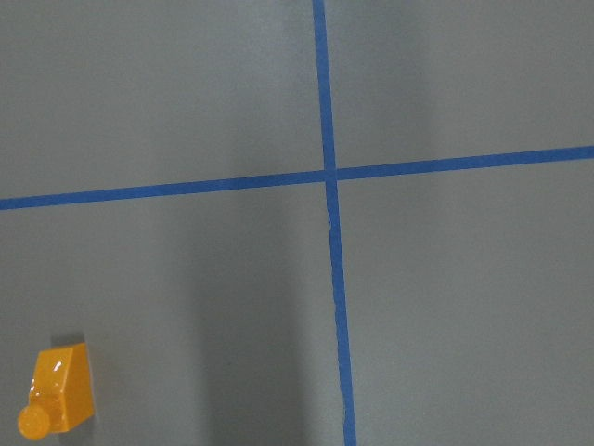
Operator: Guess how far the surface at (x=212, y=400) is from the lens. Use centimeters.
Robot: 36.8 cm
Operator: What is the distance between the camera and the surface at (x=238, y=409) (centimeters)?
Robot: 36.5 cm
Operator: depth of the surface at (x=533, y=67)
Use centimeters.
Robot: 35.1 cm
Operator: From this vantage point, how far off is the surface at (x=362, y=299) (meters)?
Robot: 0.358 m
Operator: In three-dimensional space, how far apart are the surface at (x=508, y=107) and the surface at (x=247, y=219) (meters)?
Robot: 0.236 m
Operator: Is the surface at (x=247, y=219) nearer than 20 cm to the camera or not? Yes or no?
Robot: No
